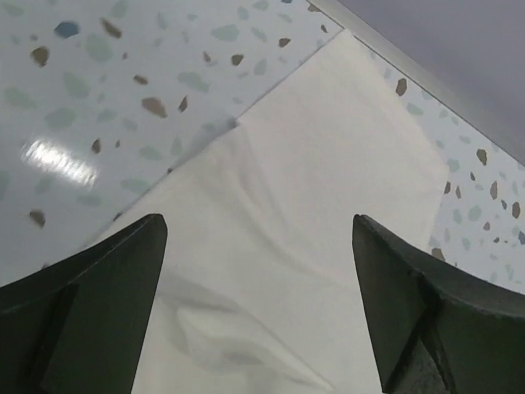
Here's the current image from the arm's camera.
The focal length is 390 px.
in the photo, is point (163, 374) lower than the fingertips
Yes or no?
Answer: yes
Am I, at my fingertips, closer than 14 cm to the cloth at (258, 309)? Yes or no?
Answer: no
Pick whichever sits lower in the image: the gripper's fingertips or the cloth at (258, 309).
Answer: the cloth at (258, 309)
